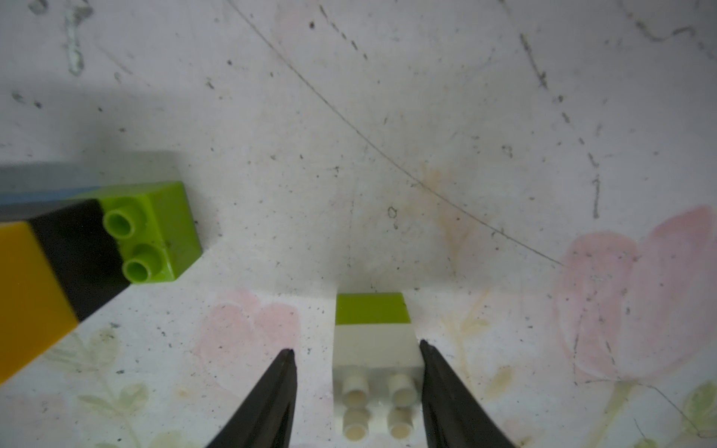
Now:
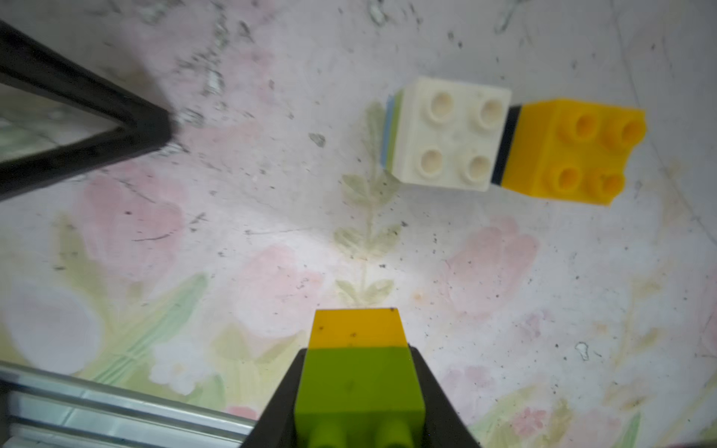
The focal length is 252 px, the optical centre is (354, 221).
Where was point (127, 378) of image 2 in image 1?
out of view
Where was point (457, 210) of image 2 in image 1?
[168, 296]
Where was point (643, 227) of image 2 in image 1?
[428, 259]
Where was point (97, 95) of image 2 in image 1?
moved
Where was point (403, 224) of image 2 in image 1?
[114, 325]
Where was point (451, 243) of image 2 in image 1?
[184, 332]
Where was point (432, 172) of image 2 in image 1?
moved
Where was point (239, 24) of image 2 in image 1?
out of view
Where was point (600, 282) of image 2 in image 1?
hidden
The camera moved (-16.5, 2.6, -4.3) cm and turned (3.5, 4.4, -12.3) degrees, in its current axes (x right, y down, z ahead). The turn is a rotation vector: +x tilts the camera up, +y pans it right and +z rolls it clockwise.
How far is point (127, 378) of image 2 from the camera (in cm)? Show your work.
Same point in image 1: out of view, so can't triangulate
Depth by eye ≈ 17.8 cm
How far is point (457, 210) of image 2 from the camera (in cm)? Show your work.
Same point in image 1: (168, 296)
Lens distortion: small
Corrected for the turn = (168, 296) rotated by (-3.5, -4.4, 12.3) degrees = (118, 271)
Disparity in x = 118 - 457 = -339 px
Pixels from centre = 118 - 354 = -236 px
Depth = (focal length * move right - pixels from centre * move ahead) / disparity = (252 * (-16.5) - (-236) * (-4.3)) / (-339) = (-4158 - 1014.8) / (-339) = -5172.8 / (-339) = 15.3 cm
